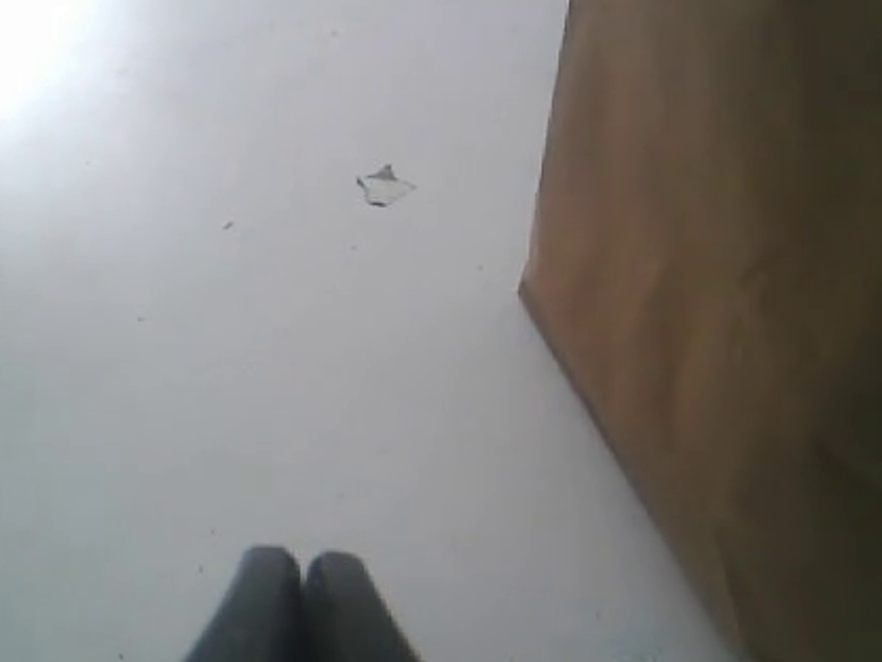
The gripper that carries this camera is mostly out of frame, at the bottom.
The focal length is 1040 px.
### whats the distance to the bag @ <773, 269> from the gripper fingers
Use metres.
0.149 m.

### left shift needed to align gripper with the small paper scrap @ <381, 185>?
No.

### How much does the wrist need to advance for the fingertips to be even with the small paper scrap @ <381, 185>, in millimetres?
344 mm.

